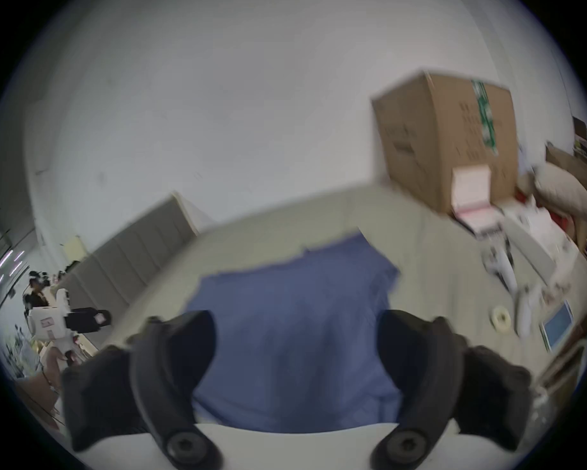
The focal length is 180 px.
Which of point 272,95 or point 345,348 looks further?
point 272,95

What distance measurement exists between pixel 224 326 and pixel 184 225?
1078mm

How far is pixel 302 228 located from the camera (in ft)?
2.643

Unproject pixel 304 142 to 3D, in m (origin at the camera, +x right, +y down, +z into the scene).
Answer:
(0.069, -0.559, 1.010)

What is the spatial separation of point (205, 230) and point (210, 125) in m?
0.811

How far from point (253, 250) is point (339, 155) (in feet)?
2.509

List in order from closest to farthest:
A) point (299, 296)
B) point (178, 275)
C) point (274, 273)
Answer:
point (299, 296) < point (274, 273) < point (178, 275)

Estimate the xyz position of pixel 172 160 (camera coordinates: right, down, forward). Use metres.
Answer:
(-0.929, -0.563, 1.110)

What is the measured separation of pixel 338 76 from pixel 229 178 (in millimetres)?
966

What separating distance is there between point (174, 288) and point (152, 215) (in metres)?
0.590

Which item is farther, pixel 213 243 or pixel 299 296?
pixel 213 243

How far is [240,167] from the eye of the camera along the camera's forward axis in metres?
1.120

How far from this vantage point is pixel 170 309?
0.567 metres

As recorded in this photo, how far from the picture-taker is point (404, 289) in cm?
36.1

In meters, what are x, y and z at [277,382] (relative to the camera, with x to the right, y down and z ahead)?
(-0.030, 0.283, 0.272)

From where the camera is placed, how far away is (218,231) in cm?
119.5

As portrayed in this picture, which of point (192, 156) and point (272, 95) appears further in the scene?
point (192, 156)

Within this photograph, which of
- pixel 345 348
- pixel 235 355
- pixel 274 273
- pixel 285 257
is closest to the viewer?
pixel 345 348

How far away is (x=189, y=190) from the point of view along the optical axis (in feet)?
4.014

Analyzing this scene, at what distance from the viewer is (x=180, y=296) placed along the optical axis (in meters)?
0.627

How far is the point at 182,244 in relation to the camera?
3.837 ft

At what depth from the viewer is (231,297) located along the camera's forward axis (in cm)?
53.7

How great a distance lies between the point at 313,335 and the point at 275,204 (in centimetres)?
98.6
